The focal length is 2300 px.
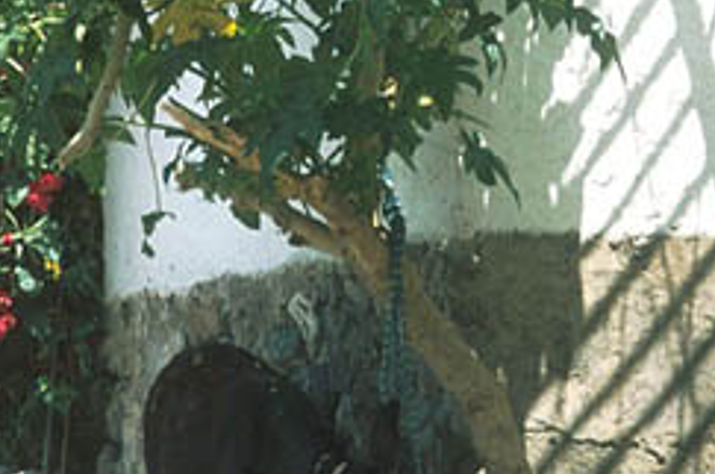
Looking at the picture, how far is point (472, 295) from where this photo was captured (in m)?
8.37

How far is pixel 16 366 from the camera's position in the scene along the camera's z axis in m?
11.5

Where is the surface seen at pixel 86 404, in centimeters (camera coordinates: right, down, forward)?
(-136, 85, 1153)

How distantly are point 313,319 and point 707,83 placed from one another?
1828 mm

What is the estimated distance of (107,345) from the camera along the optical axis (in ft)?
37.8

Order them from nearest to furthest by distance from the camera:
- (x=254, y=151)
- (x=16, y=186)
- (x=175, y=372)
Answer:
(x=254, y=151) < (x=175, y=372) < (x=16, y=186)

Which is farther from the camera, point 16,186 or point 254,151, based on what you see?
point 16,186

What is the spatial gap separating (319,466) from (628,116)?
1.71 m

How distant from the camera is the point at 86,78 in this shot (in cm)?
780

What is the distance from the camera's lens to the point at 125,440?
11.1 meters

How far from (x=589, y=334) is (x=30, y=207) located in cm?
403

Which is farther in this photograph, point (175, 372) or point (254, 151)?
point (175, 372)

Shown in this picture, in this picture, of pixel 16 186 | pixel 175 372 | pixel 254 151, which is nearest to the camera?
pixel 254 151

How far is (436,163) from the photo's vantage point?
8524 mm

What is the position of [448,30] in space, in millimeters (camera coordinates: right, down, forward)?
(301, -683, 7658)

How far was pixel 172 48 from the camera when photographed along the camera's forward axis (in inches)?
288

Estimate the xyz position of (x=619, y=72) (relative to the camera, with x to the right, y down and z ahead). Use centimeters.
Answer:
(95, -60, 846)

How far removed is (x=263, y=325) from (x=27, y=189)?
198 cm

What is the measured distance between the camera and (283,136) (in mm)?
6854

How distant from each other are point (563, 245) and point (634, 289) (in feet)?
1.02

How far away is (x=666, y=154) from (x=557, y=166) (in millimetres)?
431

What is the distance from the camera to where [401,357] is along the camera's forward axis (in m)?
8.17
